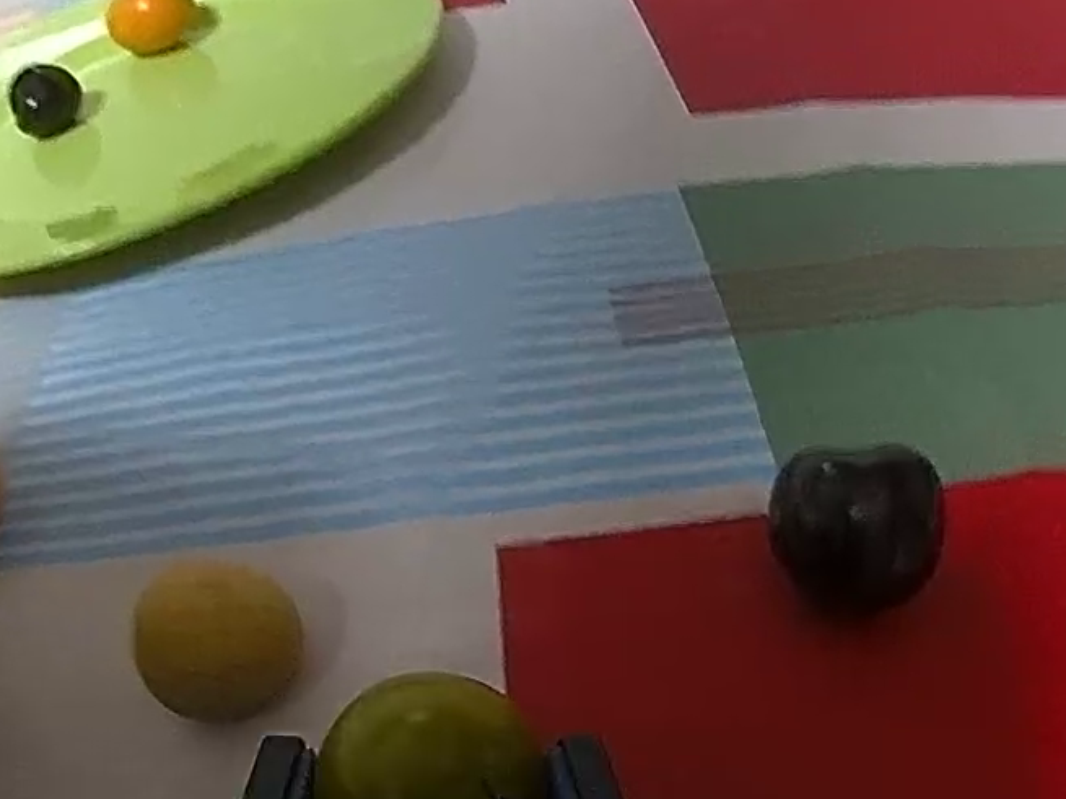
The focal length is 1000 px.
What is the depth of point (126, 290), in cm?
26.2
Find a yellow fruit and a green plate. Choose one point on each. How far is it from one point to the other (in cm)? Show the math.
Yellow fruit: pixel (218, 635), depth ≈ 15.8 cm
Green plate: pixel (310, 39), depth ≈ 33.4 cm
Offset in the image plane ≈ 18.7 cm
Depth offset = 33.4 − 15.8 = 17.6 cm
Distance = √(offset in the image plane² + depth offset²) = √(18.7² + 17.6²) = 25.7 cm
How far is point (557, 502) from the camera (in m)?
0.19
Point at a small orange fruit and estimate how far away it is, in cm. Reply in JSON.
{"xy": [155, 10], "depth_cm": 34.4}
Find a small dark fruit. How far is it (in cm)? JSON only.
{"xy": [851, 516], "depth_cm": 14.9}
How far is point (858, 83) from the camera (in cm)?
27.5
